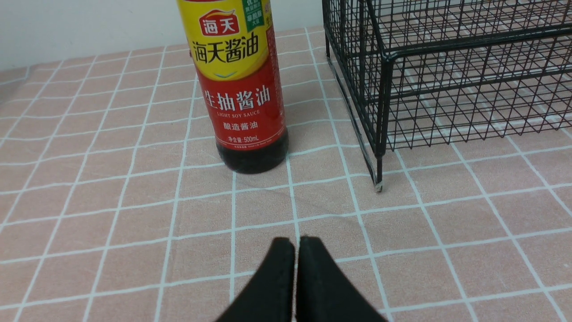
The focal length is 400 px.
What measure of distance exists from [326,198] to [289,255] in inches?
8.64

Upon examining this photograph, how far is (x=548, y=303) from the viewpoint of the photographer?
0.240 meters

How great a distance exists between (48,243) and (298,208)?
194mm

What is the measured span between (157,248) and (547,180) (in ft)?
0.987

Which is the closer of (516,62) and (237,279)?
(237,279)

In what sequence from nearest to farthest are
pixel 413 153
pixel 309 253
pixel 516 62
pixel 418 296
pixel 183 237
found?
pixel 309 253 → pixel 418 296 → pixel 183 237 → pixel 413 153 → pixel 516 62

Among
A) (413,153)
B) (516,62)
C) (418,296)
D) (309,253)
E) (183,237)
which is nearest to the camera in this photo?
(309,253)

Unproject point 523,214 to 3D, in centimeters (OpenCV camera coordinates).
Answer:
(16.9, 3.5, 29.0)

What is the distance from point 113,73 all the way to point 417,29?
1.269ft

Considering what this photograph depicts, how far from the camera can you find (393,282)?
26.0cm

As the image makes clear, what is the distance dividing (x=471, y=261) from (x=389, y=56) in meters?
0.144

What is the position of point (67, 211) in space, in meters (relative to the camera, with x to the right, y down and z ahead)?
(-0.183, 0.038, 0.335)

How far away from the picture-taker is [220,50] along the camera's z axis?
259 mm

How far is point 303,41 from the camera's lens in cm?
52.9

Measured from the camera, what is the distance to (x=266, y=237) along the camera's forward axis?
0.970 feet

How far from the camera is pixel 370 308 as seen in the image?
0.079 m

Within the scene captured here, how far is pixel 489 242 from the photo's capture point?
276 millimetres

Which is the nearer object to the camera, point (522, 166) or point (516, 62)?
point (522, 166)

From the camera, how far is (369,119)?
0.328 metres

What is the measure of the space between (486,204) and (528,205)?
0.096 ft

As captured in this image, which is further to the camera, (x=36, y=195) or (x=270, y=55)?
(x=36, y=195)

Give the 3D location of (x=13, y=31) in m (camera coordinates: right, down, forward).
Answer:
(-0.359, -0.176, 0.527)

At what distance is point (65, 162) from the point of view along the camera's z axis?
38.5 cm
